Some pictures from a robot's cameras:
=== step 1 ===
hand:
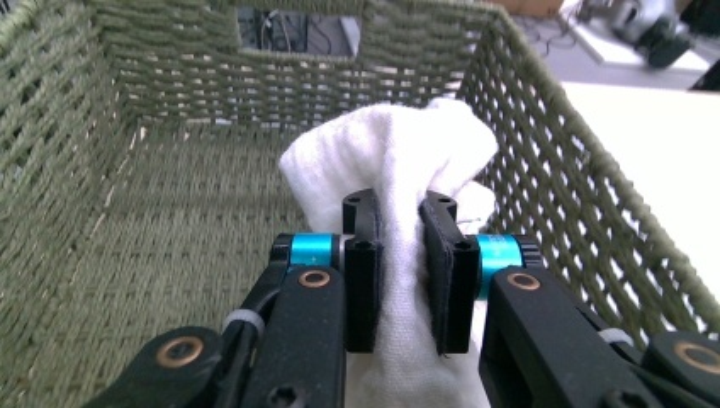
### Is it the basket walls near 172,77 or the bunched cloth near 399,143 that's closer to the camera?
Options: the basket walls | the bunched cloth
the bunched cloth

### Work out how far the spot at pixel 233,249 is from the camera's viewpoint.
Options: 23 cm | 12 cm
23 cm

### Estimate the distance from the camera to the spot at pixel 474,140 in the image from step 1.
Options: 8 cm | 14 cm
14 cm

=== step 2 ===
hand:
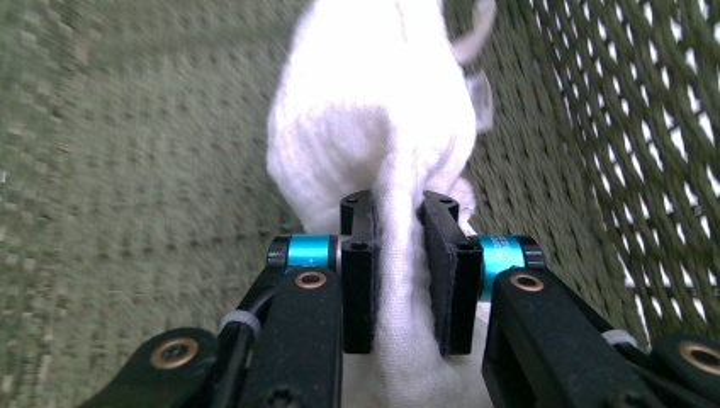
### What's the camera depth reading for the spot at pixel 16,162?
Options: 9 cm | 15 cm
15 cm

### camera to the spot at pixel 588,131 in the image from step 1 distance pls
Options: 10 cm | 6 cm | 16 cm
16 cm

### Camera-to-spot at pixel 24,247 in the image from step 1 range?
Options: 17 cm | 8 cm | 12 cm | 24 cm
17 cm

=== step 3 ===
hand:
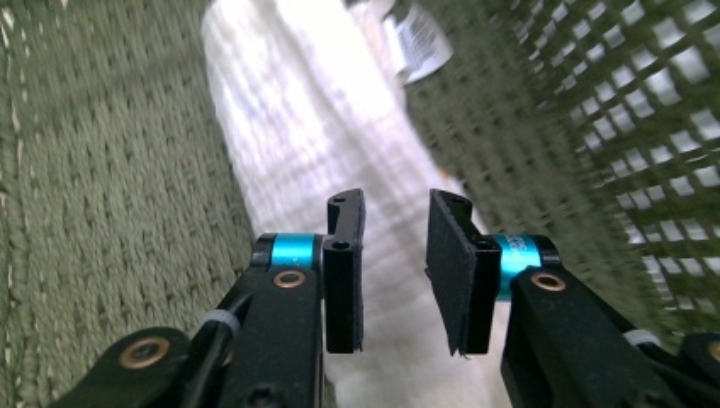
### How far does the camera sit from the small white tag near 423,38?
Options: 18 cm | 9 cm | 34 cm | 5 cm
18 cm

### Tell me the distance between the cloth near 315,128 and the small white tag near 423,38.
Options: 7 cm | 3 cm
7 cm

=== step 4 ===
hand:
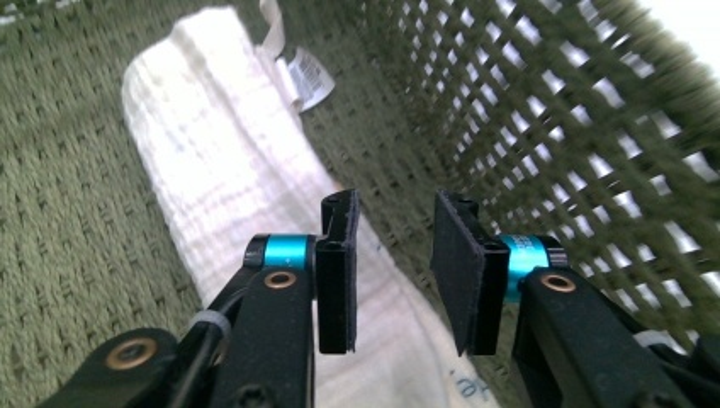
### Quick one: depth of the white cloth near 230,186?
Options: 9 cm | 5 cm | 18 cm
18 cm

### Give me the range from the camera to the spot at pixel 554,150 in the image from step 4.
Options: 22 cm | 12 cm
12 cm

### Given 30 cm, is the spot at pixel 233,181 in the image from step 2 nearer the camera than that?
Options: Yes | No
Yes

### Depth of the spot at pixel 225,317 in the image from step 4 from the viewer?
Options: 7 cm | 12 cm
7 cm

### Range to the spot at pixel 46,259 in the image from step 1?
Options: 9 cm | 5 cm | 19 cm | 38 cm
19 cm

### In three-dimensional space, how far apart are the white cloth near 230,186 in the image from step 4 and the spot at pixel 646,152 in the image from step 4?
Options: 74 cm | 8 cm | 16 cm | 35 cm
16 cm

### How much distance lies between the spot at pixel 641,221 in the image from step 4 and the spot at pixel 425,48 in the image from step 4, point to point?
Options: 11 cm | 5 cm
11 cm

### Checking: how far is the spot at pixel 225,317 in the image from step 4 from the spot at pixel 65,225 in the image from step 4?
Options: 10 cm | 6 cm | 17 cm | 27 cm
17 cm

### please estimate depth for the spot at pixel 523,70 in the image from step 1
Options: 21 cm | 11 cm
21 cm

